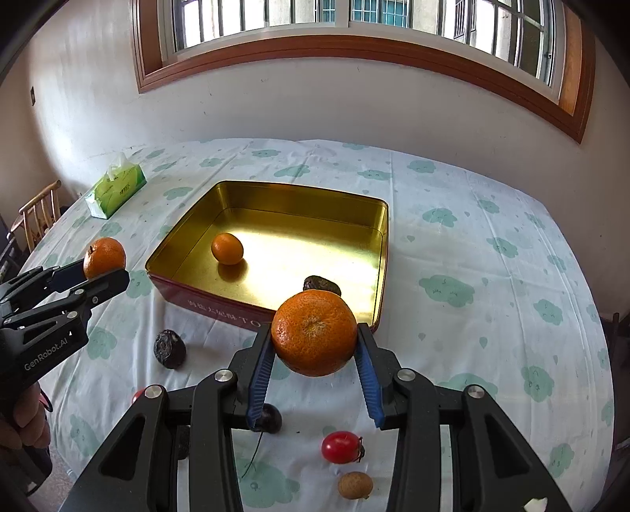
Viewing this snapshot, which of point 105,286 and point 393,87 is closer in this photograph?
point 105,286

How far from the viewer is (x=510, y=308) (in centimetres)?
22.9

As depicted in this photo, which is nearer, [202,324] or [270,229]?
[202,324]

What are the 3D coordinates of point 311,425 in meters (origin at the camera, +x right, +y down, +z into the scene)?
(-0.002, 0.127, 0.166)

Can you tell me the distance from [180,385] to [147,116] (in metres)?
1.046

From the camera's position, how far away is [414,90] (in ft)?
1.484

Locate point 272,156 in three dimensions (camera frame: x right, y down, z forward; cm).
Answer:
(-9.0, -23.8, 47.6)

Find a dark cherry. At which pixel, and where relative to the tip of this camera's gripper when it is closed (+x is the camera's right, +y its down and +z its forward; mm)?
[270,420], offset (-34, 76, 23)

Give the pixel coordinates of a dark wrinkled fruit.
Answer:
[320,284]

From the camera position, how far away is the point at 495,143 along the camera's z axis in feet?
1.513

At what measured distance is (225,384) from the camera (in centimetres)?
7.1

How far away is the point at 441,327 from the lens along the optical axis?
22.0 cm

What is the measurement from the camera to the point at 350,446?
0.136 meters

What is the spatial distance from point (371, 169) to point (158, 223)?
0.396m

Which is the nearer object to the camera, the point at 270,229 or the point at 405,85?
the point at 270,229

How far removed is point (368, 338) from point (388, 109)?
24.79 inches

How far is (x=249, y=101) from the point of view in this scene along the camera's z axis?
1.927 ft

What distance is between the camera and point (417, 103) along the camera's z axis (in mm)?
476

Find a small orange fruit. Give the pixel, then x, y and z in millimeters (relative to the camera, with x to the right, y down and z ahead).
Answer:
(227,248), at (-95, -21, 256)

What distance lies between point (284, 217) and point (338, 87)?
0.451 metres

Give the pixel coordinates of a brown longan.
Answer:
(355, 485)
